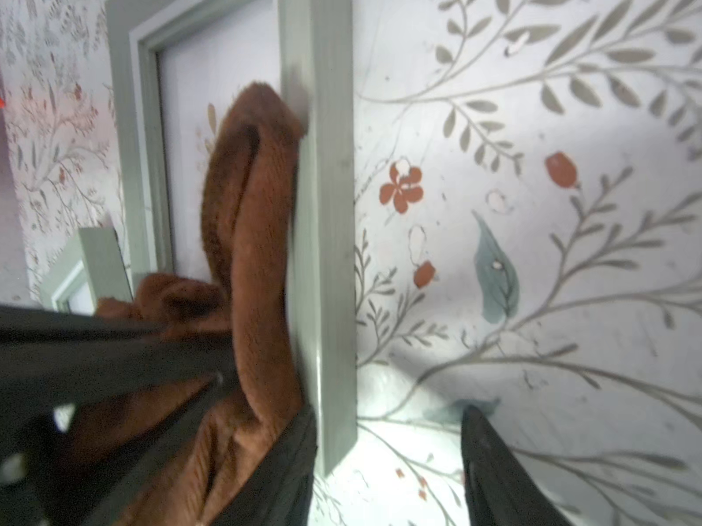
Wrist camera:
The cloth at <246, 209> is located 8.1 centimeters from the end effector's fingertips.
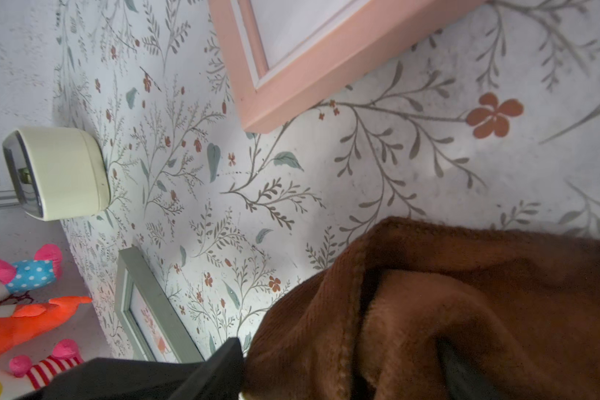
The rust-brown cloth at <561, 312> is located 8.9 centimeters from the end effector's fingertips.
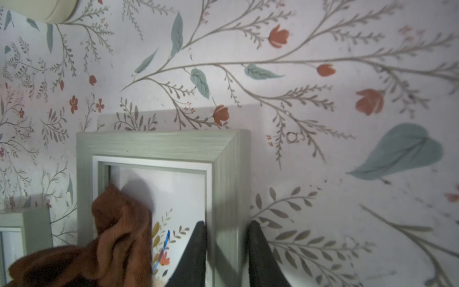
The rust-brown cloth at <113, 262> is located 9.0 centimeters from the end effector's fingertips.
